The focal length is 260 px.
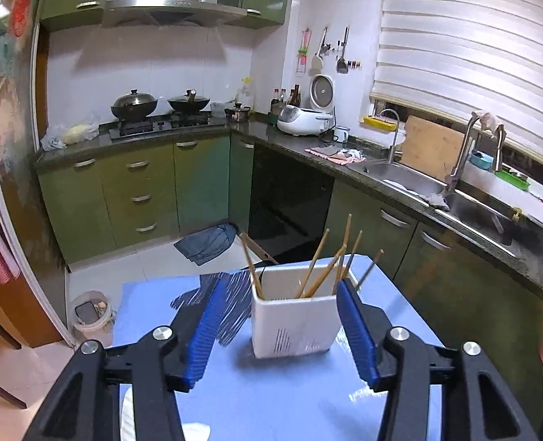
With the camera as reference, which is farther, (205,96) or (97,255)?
(205,96)

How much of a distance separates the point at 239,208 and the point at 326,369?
151.0 cm

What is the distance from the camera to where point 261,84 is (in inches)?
77.13

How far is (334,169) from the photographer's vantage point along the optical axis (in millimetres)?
1034

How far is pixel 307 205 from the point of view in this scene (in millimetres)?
1242

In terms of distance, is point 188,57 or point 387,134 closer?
point 387,134

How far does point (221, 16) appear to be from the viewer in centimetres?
131.2

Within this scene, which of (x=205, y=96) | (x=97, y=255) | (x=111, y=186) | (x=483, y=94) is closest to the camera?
(x=483, y=94)

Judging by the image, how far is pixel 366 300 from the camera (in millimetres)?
518

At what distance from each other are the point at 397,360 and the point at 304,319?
10.81 inches

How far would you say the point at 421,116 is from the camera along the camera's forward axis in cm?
123.0

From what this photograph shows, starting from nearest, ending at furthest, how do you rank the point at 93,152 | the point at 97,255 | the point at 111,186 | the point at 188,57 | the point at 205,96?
1. the point at 93,152
2. the point at 111,186
3. the point at 97,255
4. the point at 188,57
5. the point at 205,96

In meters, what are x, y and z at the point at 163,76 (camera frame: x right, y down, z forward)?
(-0.840, -1.099, 1.619)

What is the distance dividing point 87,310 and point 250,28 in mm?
2384

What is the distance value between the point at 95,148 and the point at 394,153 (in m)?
1.653

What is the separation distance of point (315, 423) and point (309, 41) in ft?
6.815

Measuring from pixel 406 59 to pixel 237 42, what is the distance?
1.413m

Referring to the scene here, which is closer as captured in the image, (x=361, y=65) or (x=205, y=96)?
(x=361, y=65)

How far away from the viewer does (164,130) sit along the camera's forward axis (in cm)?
142.3

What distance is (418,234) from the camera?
798mm

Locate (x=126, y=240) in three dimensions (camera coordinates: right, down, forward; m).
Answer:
(-0.980, 0.136, 1.538)

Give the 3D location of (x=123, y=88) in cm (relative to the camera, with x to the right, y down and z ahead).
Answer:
(-109.3, -96.4, 146.9)

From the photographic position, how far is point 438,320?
0.772 meters
